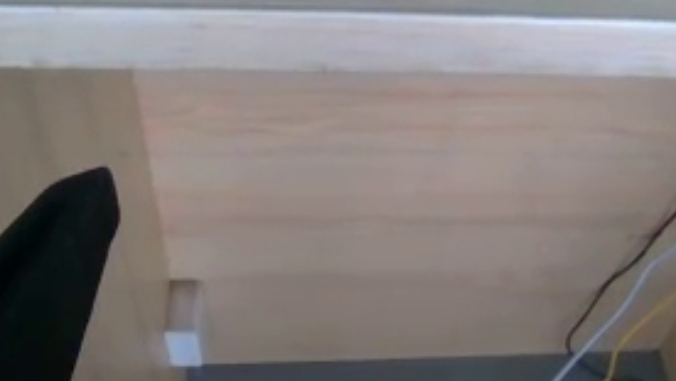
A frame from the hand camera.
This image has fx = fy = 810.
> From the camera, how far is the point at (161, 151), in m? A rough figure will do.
0.89 meters
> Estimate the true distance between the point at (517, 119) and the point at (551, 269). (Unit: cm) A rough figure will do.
27 centimeters
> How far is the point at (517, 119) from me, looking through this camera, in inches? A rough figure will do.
35 inches
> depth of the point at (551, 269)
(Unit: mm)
1072 millimeters
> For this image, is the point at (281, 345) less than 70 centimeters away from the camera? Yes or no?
no
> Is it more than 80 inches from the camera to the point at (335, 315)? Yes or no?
no
